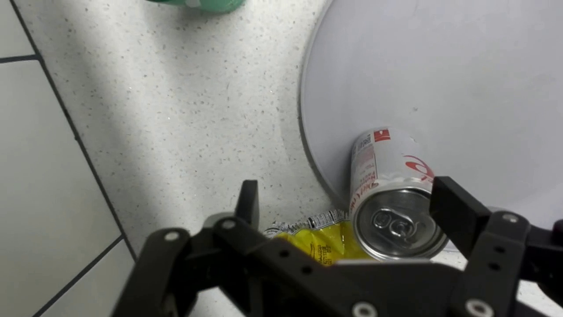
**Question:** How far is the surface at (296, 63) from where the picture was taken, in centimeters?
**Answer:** 26.5cm.

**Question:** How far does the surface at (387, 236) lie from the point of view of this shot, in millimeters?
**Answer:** It's about 196mm away.

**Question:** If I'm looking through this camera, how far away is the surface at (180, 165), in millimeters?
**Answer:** The depth is 322mm.

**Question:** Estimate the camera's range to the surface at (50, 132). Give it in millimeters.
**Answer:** It's 306mm away.

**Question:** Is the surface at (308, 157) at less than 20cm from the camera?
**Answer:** No

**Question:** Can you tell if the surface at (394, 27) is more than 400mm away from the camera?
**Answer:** No

